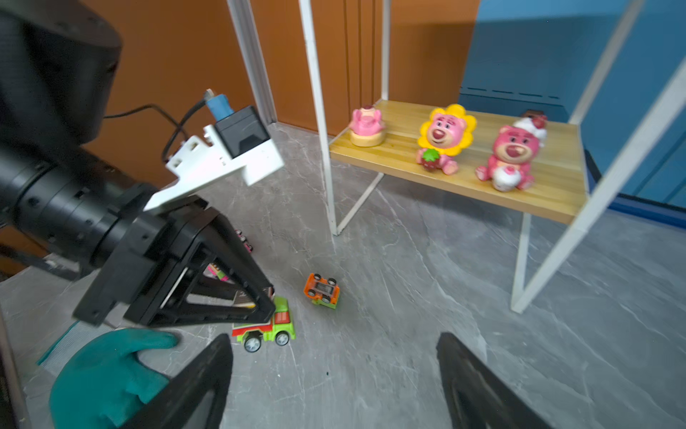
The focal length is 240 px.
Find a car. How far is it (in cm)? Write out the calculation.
Position in the image: (322, 291)
Opposite edges: (305, 285), (339, 295)
Apparent span = √((339 - 305)² + (295 - 285)²) = 35 px
True span ≈ 5.0 cm
Depth = focal length × true span / apparent span = 240 × 5.0 / 35 = 34.3 cm
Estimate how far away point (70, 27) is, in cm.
11.5
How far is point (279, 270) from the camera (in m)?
0.40
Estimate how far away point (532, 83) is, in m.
0.42
